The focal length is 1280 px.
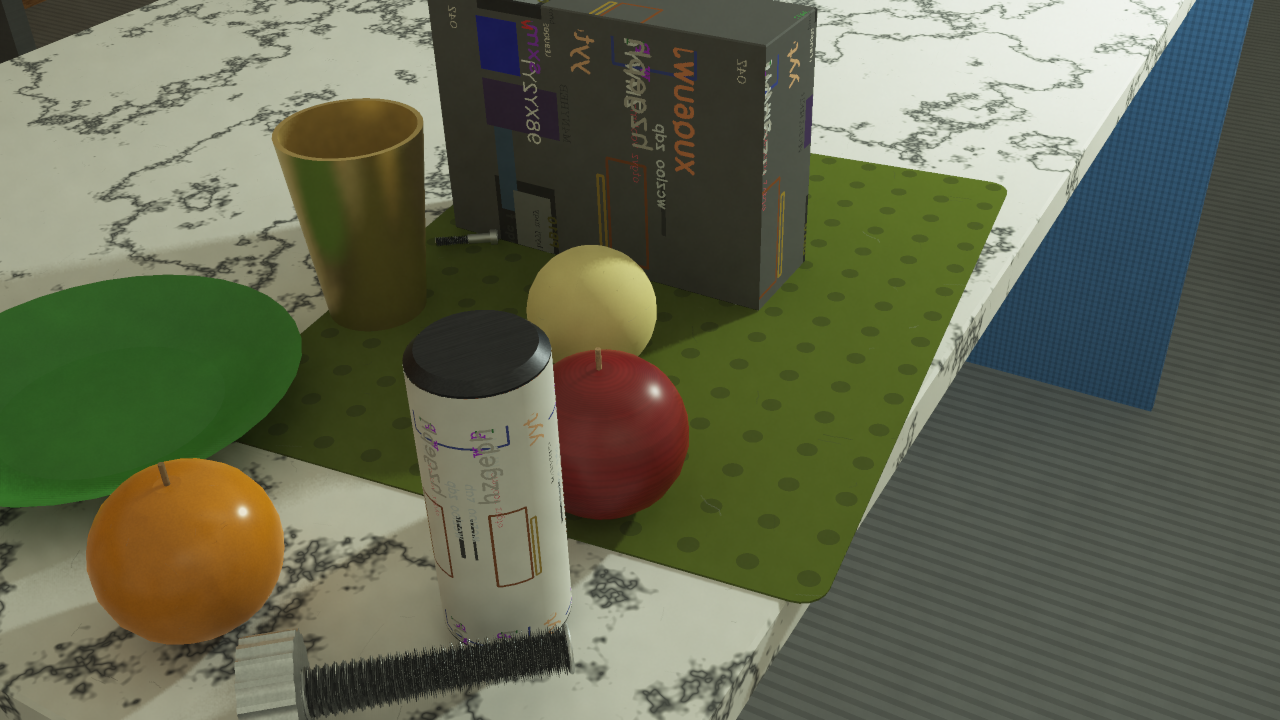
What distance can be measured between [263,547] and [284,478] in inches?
4.22

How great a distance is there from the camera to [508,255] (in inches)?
30.46

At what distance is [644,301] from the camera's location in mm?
638

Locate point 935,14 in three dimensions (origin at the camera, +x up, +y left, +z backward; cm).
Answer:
(29.5, -25.3, -109.5)

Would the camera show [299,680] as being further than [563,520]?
No

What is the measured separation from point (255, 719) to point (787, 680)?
1164mm

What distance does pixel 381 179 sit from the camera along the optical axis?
0.65 metres

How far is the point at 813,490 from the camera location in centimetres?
58.7

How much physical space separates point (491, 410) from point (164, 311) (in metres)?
0.34

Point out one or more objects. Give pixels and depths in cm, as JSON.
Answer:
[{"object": "box", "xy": [635, 132], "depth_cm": 69.4}, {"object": "cup", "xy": [360, 206], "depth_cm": 65.6}]

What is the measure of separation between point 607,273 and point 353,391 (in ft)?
0.49

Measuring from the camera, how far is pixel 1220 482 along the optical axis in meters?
1.81

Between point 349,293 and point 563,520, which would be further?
point 349,293

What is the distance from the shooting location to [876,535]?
1.74 m

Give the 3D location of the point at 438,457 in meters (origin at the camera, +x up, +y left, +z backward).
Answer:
(-0.035, 0.072, -0.456)

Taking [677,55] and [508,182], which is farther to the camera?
[508,182]

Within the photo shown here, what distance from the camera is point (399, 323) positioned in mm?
712

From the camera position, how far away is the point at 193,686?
1.652 ft
